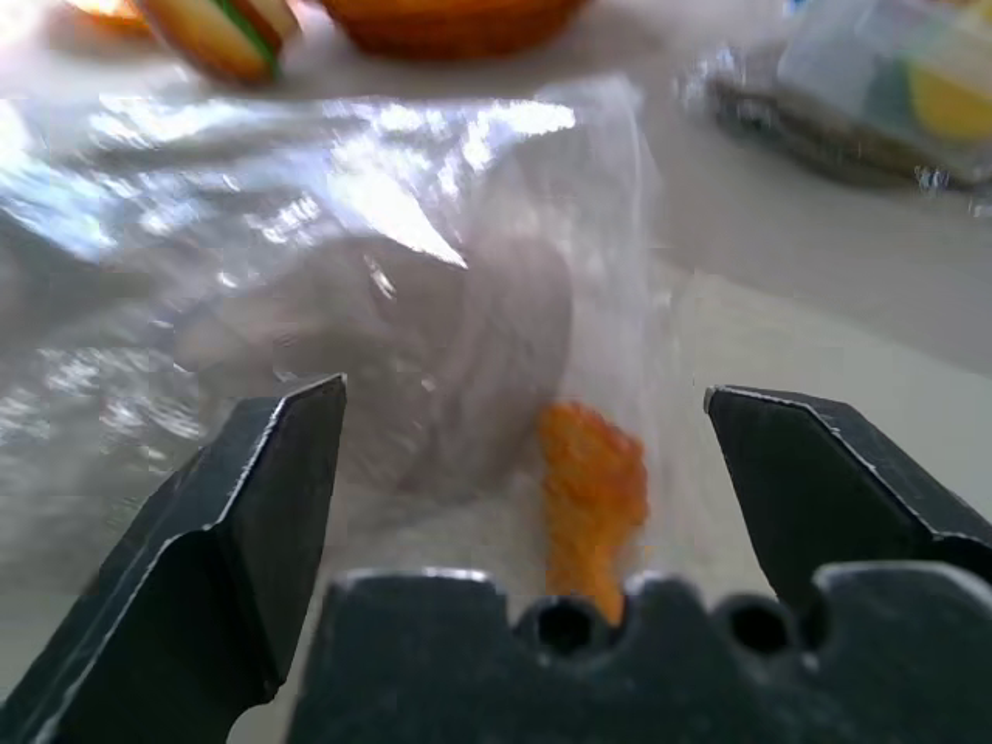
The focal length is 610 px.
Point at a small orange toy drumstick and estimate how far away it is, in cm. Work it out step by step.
Pixel: (577, 538)
Edges: (546, 514), (647, 510)
Span in pixels = sqrt((647 - 546)^2 + (514 - 510)^2) = 101 px
Actual span: about 2.5 cm
Distance from the camera = focal length * actual span / span in pixels = 610 * 2.5 / 101 = 15.1 cm
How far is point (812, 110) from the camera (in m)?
0.253
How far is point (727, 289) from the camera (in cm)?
21.5
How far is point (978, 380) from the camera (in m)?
0.188
